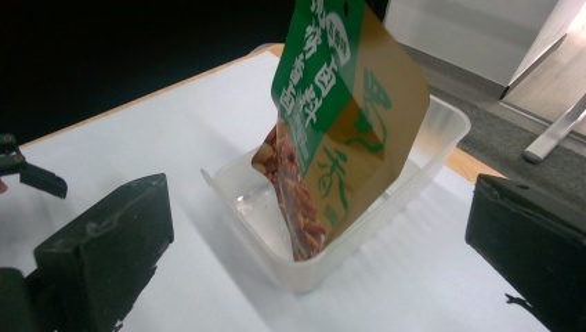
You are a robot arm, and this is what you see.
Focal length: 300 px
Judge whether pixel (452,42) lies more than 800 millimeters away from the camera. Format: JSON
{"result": true}
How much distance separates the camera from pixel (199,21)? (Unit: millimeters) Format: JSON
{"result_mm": 1203}
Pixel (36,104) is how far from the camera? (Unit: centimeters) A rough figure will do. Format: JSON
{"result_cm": 103}
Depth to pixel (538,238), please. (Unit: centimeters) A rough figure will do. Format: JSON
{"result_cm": 7}
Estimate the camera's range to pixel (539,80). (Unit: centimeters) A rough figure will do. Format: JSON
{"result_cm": 156}
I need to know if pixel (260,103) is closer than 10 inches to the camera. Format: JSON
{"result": false}
